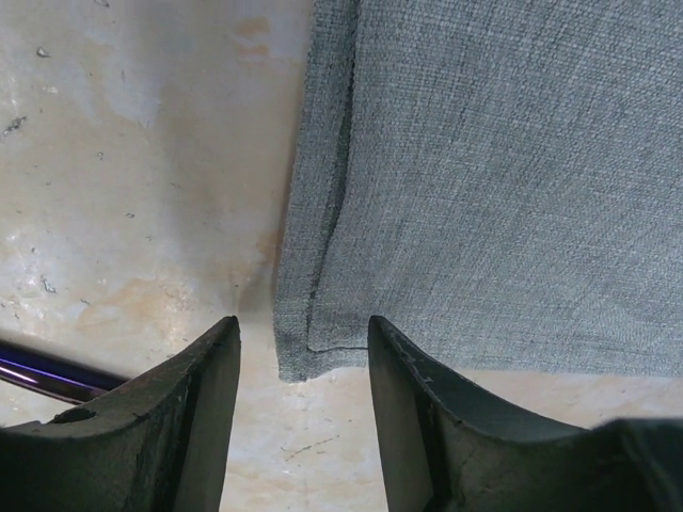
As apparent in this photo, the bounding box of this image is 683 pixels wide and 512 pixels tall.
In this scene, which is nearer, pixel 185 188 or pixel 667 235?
pixel 185 188

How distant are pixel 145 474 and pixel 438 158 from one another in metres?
0.096

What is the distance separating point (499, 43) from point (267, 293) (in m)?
0.094

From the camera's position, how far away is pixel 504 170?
123mm

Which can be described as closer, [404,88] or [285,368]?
[404,88]

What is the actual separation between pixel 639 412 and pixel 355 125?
199 mm

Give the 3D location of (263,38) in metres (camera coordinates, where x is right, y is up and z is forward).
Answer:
(-0.017, 0.047, 0.098)

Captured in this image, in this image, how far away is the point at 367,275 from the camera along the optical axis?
145 mm

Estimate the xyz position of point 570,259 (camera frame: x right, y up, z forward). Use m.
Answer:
(0.071, -0.001, 0.146)

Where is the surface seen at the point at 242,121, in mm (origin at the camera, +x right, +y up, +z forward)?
(-24, 32, 110)

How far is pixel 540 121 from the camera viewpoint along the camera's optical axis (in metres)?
0.114

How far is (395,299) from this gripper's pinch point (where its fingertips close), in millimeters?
31

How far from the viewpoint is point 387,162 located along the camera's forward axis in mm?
119

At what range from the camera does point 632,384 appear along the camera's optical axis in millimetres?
202

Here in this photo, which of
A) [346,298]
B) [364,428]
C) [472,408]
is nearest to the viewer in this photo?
[472,408]

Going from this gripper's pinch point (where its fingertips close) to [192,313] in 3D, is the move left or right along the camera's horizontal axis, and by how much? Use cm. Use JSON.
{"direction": "left", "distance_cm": 3.7}

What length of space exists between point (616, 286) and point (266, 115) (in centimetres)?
12.6

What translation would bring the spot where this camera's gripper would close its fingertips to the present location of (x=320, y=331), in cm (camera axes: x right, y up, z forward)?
(0.5, -0.4, 1.1)

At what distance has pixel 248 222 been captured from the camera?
0.421 ft

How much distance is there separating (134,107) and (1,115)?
0.031m

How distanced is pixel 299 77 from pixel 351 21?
0.65 inches

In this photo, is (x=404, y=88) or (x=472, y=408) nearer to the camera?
(x=472, y=408)

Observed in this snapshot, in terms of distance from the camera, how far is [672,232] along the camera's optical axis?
0.142 metres

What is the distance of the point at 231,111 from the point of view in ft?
0.354

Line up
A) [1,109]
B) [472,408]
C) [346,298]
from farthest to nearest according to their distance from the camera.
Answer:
1. [346,298]
2. [1,109]
3. [472,408]

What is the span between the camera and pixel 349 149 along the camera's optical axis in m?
0.116

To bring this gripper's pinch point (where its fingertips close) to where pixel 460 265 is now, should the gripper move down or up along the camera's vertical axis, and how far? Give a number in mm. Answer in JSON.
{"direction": "up", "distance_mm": 19}
